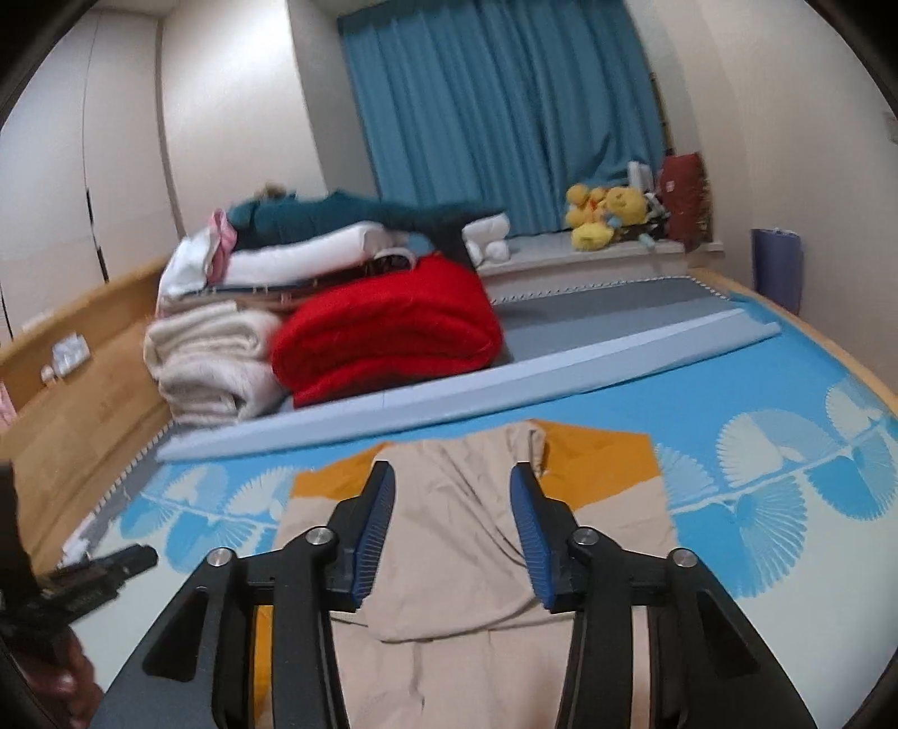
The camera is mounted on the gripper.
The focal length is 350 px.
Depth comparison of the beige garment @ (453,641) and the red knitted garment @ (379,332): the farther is the red knitted garment.
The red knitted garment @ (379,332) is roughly 258 mm across.
